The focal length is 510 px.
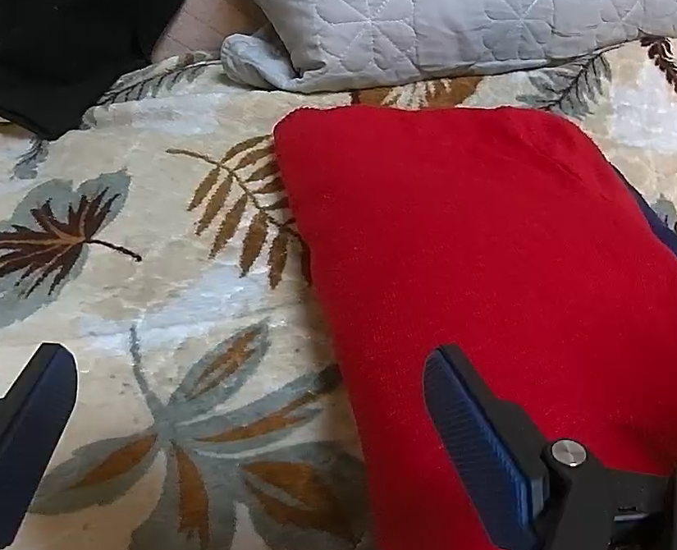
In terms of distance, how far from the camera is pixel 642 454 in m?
0.15

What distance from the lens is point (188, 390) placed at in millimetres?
238

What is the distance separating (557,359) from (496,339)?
1.00 inches

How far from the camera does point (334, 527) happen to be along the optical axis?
0.649ft

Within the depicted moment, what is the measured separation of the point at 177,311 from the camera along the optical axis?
0.27 meters

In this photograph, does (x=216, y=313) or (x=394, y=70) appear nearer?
(x=216, y=313)

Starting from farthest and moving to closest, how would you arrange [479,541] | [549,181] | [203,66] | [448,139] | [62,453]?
[203,66] → [448,139] → [549,181] → [62,453] → [479,541]

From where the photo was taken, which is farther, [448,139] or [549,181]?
[448,139]

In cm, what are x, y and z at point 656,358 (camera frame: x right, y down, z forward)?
(13.0, 3.7, 17.3)

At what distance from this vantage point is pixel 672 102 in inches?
14.81

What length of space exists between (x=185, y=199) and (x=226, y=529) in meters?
0.22

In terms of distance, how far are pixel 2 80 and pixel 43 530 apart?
423 mm

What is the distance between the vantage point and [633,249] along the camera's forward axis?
8.55 inches

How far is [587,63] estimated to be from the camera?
0.41 meters

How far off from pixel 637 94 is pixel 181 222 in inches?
16.13

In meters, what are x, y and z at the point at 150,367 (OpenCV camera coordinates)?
(-0.095, 0.050, 0.245)

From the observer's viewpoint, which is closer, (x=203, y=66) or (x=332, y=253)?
(x=332, y=253)

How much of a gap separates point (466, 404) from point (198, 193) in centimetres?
27.5

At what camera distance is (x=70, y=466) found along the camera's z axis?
8.05 inches

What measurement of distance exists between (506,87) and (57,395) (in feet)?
1.36

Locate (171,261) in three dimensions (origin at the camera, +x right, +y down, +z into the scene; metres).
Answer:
(-0.101, -0.007, 0.293)

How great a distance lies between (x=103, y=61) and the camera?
1.362 feet

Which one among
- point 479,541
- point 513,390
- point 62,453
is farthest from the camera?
point 62,453
